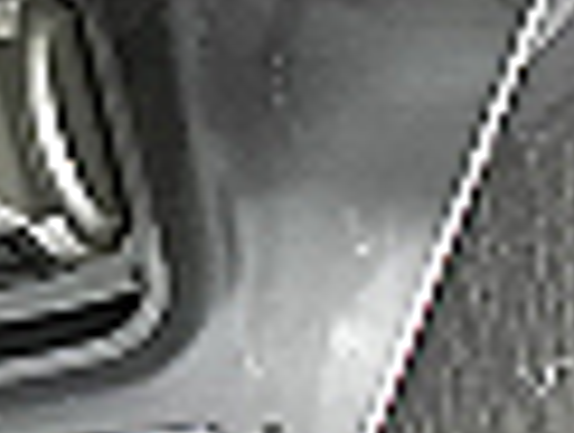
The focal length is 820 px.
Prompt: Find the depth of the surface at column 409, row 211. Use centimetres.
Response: approximately 38.4 centimetres

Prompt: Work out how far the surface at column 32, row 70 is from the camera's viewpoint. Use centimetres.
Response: approximately 33.0 centimetres

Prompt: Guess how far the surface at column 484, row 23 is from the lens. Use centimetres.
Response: approximately 37.3 centimetres

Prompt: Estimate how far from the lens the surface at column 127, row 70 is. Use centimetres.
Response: approximately 39.2 centimetres

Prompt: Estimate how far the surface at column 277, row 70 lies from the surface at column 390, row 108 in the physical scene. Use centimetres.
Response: approximately 5.6 centimetres

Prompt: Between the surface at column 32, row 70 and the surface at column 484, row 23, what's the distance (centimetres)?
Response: approximately 19.9 centimetres

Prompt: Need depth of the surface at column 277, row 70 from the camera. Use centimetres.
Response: approximately 38.9 centimetres

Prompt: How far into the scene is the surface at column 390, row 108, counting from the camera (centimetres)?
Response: approximately 38.2 centimetres

